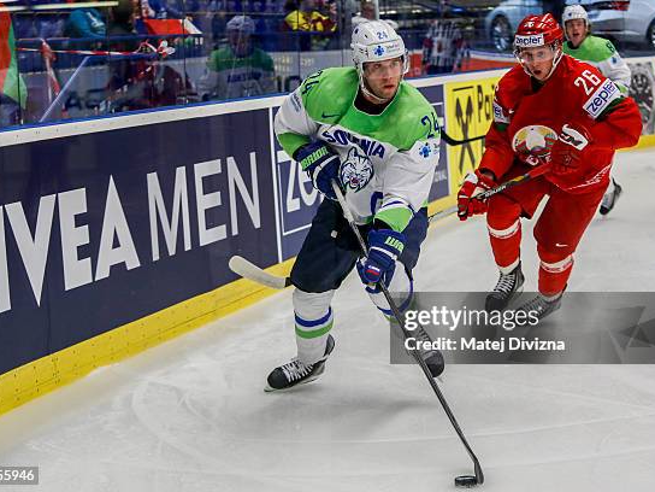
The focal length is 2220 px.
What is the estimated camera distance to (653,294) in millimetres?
10245

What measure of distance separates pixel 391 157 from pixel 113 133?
180 centimetres

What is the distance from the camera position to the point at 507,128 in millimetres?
9032

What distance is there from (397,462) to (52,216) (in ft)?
6.31

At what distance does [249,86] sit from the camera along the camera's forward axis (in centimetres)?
1105

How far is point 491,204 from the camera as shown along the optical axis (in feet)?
30.2

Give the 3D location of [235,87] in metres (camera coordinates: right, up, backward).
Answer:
(-0.45, 0.77, -10.77)

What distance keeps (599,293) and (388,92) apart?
146 inches

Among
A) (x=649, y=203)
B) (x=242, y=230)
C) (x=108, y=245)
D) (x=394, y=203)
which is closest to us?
(x=394, y=203)

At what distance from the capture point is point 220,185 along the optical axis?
9.81 m

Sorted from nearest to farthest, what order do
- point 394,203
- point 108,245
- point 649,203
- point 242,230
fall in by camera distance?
point 394,203 → point 108,245 → point 242,230 → point 649,203

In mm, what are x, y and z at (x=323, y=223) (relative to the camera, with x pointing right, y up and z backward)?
(-14, 76, -7535)

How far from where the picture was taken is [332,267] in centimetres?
745

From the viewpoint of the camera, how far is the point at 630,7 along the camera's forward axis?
22.7 m

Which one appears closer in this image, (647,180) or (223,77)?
(223,77)

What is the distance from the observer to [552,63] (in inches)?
336

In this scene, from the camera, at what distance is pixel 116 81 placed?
30.8 ft

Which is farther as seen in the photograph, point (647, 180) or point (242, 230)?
point (647, 180)

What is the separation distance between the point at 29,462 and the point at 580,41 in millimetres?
7962

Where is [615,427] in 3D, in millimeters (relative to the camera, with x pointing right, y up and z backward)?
(894, -561, -6880)

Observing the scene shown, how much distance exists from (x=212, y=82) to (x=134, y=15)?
2.31 feet

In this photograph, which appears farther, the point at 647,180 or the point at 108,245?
the point at 647,180

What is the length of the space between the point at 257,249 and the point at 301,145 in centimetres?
296
